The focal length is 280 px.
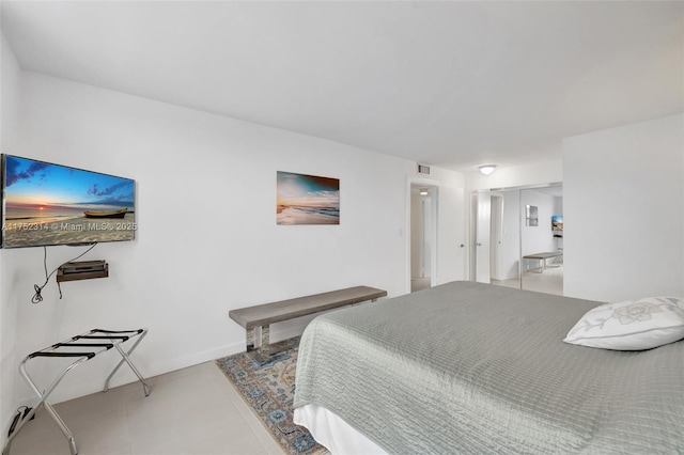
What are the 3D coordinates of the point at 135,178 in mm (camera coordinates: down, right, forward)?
(-415, -1766, 2369)

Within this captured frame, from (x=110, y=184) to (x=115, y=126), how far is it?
55 cm

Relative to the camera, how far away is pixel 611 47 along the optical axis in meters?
1.75

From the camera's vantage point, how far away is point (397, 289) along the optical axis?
177 inches

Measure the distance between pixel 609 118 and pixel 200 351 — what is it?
477 centimetres

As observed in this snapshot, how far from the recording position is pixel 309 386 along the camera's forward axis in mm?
1636

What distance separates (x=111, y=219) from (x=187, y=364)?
57.5 inches

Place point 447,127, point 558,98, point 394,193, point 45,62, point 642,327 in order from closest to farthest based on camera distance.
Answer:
point 642,327 → point 45,62 → point 558,98 → point 447,127 → point 394,193

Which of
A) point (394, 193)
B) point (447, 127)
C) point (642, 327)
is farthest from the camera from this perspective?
point (394, 193)

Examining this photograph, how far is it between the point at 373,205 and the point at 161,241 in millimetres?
2744

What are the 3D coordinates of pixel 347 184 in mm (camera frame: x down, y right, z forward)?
(-605, 82, 3877)

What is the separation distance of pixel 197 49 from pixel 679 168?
450 cm

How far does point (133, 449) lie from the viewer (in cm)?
165

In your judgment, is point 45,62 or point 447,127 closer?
point 45,62

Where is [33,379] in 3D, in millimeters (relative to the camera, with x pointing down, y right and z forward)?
(1104, -2236, 2012)

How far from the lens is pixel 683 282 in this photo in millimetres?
2773

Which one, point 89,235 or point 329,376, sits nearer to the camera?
point 329,376

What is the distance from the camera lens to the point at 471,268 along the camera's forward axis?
5762 mm

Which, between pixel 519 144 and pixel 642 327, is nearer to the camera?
pixel 642 327

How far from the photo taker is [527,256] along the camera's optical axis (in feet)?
16.6

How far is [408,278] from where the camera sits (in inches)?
183

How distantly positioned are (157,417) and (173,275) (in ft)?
3.66

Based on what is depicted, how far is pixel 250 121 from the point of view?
297 centimetres
